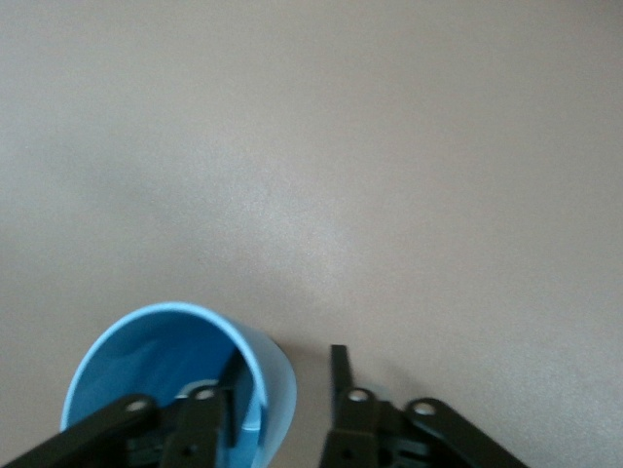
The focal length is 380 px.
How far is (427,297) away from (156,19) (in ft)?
0.938

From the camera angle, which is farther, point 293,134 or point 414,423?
point 293,134

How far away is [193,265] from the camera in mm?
251

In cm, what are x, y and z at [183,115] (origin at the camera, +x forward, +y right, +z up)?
(27.1, -9.4, 8.8)

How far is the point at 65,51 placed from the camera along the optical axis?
29.9 centimetres

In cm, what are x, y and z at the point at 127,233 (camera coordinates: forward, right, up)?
(26.4, -13.2, 0.3)

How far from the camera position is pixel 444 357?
216 mm

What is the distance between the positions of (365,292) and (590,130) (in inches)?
6.48

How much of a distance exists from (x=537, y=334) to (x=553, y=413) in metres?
0.042

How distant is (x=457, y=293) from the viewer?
22.0 cm

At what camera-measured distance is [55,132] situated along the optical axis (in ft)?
0.945

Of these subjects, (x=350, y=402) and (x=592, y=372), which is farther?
(x=592, y=372)

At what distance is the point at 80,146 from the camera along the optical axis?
0.282 m

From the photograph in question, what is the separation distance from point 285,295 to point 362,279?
0.049 meters

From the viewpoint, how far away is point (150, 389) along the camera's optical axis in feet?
0.546

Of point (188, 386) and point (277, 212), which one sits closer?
point (188, 386)

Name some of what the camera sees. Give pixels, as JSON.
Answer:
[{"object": "cup", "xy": [277, 376]}]

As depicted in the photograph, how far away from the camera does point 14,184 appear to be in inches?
11.30
